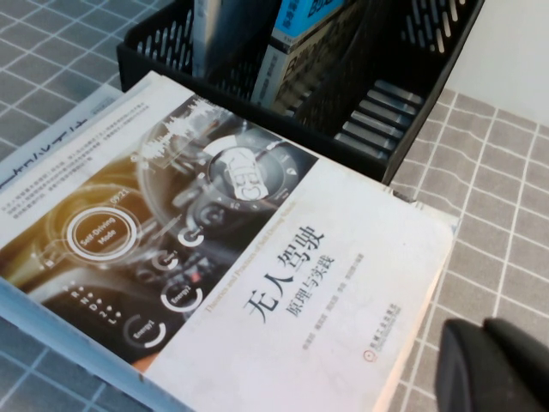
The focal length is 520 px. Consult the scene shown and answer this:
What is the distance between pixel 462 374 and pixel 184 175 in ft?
0.851

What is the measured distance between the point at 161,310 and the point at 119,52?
259mm

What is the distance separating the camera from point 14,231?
29.1 centimetres

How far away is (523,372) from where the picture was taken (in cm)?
9.4

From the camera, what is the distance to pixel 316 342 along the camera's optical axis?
27.5 cm

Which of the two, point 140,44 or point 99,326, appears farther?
point 140,44

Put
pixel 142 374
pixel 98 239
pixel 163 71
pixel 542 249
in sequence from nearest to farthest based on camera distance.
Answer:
pixel 142 374 < pixel 98 239 < pixel 163 71 < pixel 542 249

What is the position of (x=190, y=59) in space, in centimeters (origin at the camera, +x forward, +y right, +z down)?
(53.1, -8.3, -16.1)

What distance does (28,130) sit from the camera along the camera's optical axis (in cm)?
47.5

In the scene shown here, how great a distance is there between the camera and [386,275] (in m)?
0.306

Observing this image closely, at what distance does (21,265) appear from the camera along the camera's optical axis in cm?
27.9

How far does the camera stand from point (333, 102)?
47.8 cm

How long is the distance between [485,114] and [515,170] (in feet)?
0.277

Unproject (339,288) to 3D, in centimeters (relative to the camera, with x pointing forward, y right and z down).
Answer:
(29.7, 3.8, 4.0)

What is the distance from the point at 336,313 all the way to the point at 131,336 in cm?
10.9

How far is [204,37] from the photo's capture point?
1.478 feet

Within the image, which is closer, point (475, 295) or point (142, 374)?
point (142, 374)

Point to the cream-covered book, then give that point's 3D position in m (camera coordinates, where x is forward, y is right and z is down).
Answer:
(257, 258), at (0.302, -0.009, 0.024)
